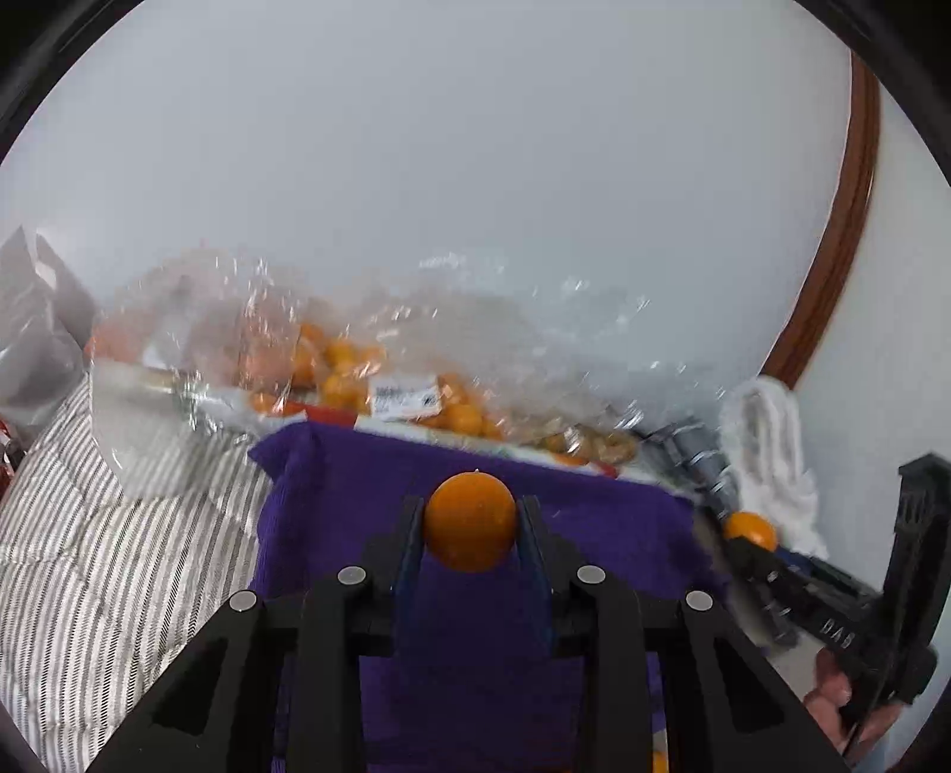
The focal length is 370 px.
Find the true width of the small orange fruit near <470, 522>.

0.029 m

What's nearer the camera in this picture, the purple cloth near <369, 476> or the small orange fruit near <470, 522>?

the small orange fruit

